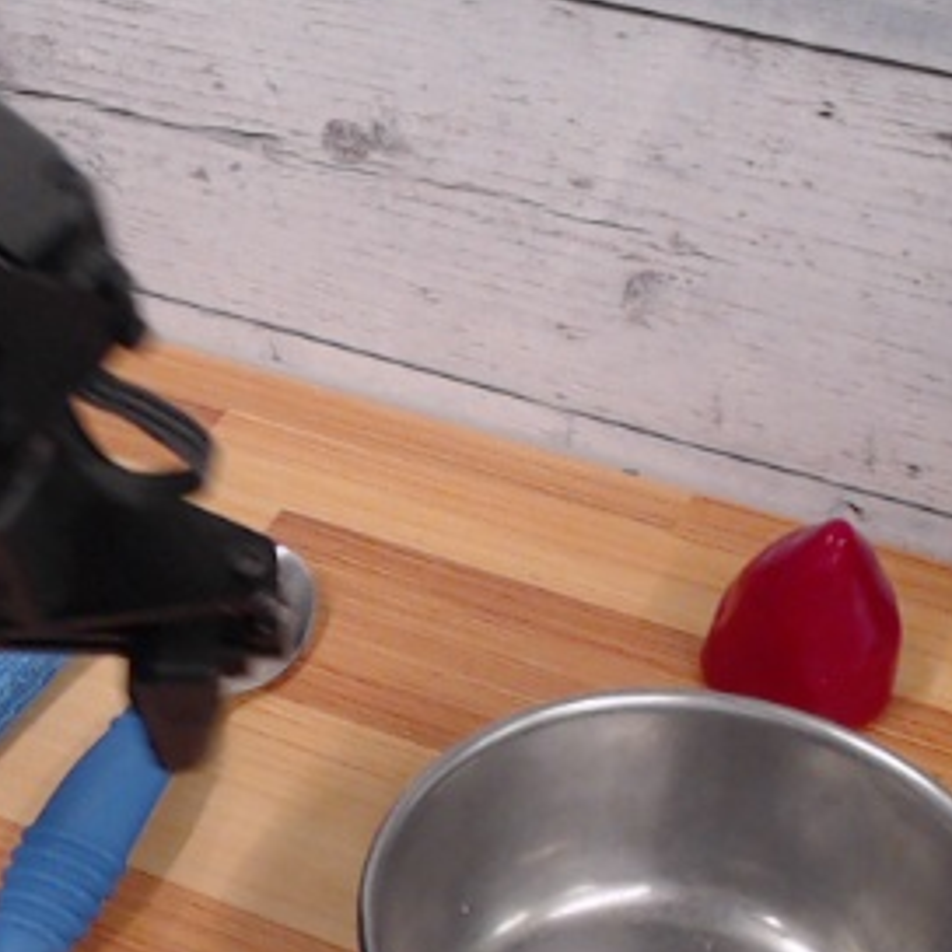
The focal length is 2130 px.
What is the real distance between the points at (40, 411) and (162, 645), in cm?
7.8
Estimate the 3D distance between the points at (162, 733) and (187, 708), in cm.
1.6
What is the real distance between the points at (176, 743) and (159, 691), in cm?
2.9
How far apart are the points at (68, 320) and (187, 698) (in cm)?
9.9
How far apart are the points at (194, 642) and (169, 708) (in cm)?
1.6
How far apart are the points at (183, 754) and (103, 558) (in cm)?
5.8
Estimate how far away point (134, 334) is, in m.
0.29
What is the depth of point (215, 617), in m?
0.36
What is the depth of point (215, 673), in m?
0.36
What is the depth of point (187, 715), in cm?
37.0
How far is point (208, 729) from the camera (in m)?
0.38
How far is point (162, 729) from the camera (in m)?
0.38
